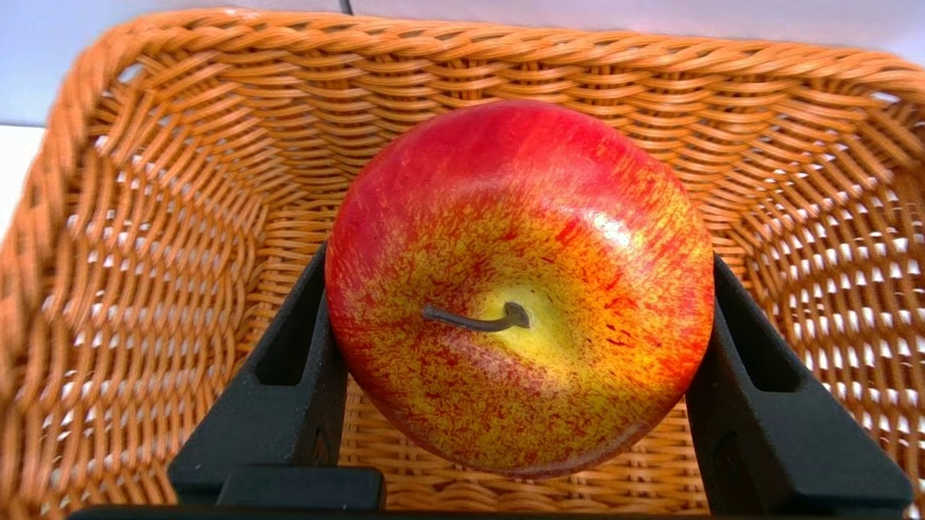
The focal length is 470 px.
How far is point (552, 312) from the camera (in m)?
0.076
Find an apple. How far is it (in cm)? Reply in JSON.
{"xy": [518, 264], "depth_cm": 7.4}
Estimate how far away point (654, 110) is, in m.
0.165
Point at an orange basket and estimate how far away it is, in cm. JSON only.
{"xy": [229, 109], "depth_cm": 17.6}
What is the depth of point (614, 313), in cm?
7.4
